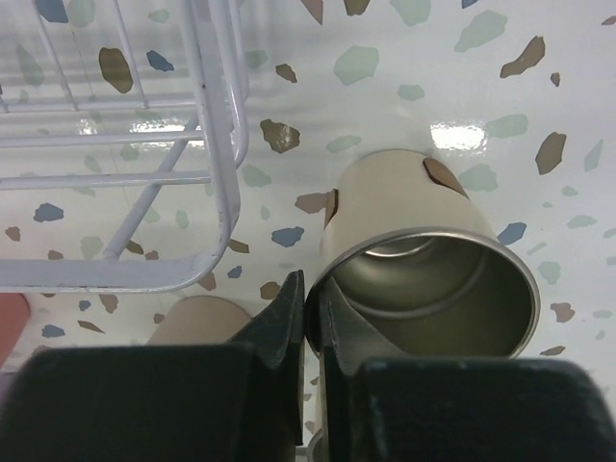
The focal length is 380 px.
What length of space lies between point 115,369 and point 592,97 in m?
0.204

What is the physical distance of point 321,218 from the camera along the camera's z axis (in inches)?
8.00

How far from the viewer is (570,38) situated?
0.497 ft

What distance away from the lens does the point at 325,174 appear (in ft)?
0.622

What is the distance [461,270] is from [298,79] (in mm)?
111

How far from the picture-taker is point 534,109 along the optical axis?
0.167 metres

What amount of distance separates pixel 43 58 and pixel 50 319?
0.175 metres

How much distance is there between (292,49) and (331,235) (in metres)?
0.083

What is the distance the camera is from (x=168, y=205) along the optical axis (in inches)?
8.02

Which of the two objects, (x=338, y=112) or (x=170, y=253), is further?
(x=170, y=253)

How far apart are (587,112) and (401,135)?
0.269ft

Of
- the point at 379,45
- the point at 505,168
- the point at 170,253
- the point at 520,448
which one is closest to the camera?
the point at 520,448

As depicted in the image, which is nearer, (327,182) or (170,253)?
(327,182)

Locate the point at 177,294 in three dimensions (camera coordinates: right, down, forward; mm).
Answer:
(-87, 36, 239)

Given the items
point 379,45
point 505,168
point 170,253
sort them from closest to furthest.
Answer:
point 379,45, point 505,168, point 170,253

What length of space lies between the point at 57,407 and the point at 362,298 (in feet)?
0.497

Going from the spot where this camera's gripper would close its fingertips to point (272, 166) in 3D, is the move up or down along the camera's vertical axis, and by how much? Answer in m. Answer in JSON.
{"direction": "up", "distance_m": 0.053}

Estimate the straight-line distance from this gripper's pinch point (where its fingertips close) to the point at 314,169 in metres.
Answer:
0.064

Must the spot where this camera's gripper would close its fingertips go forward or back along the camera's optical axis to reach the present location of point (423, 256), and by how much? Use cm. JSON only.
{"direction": "forward", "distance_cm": 3.4}

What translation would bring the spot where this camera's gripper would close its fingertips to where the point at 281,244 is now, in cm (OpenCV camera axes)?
(-1.8, -1.3, 6.5)

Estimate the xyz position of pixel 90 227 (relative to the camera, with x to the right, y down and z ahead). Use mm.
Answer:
(-128, -5, 214)

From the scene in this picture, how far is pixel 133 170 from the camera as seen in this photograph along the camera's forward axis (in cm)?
19.4

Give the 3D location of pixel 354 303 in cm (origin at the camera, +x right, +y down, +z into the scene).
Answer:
(1.8, 3.0, 17.2)

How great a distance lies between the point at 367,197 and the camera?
142 millimetres

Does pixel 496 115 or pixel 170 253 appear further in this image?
pixel 170 253

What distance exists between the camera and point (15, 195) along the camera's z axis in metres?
0.205

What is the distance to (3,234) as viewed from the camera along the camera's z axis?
8.66 inches
